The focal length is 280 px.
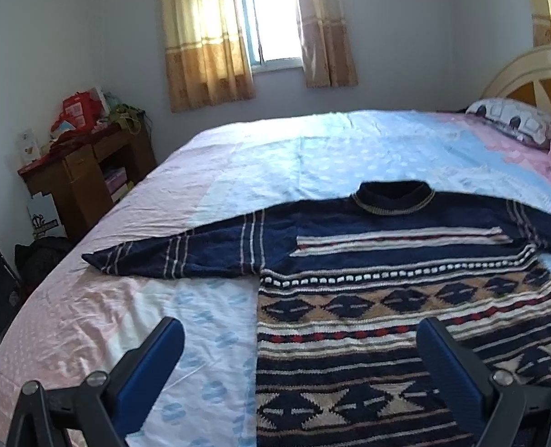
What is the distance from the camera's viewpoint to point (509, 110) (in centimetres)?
87.7

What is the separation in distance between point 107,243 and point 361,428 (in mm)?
624

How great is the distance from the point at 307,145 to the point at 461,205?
1.895 ft

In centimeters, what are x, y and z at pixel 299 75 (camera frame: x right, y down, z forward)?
(17.1, -120.2, 202.3)

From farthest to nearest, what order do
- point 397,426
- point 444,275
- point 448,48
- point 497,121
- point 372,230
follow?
point 448,48
point 497,121
point 372,230
point 444,275
point 397,426

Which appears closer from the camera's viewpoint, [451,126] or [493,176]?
[493,176]

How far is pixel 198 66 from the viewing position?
200.9 centimetres

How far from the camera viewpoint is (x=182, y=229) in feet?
1.91

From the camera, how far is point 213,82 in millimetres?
2062

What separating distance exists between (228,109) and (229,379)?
2.28 m

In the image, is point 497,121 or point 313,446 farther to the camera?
point 497,121

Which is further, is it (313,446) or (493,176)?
(493,176)

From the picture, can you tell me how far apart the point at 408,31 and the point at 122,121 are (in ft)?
8.03

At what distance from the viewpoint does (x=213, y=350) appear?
0.32m

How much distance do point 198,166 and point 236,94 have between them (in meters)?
1.43

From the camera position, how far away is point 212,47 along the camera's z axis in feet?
6.30

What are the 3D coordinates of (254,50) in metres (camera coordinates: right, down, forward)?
(-0.199, -1.449, 2.013)

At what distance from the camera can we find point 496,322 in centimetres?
25.0

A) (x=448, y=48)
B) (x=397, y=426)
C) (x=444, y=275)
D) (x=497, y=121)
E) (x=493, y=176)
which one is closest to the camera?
(x=397, y=426)

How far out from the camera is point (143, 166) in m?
2.27

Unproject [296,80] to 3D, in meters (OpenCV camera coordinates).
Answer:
(0.151, -1.166, 2.049)

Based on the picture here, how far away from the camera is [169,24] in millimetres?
1808

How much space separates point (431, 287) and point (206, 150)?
100.8 centimetres
